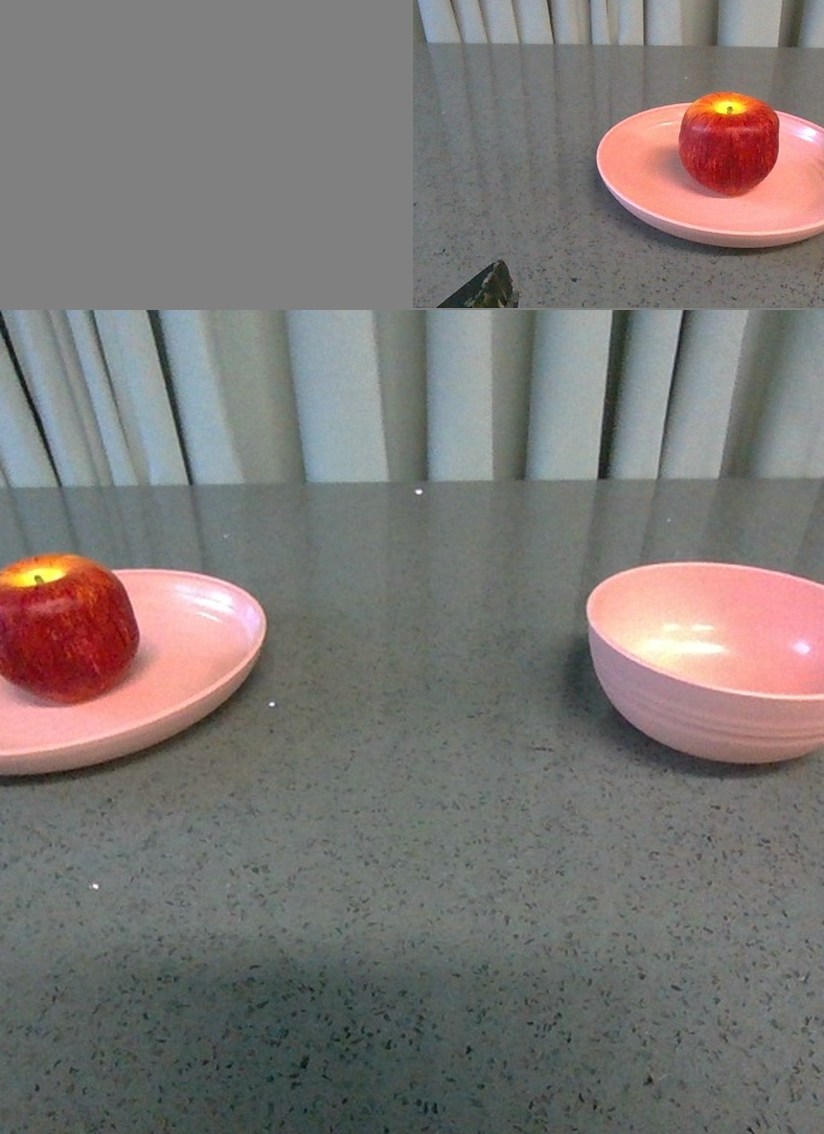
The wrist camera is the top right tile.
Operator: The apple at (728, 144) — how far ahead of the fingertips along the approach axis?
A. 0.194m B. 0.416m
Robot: A
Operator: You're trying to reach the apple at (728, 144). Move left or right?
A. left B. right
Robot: B
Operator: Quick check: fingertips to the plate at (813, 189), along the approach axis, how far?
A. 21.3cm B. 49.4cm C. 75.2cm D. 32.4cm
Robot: A
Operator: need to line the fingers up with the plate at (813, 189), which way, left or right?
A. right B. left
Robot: A
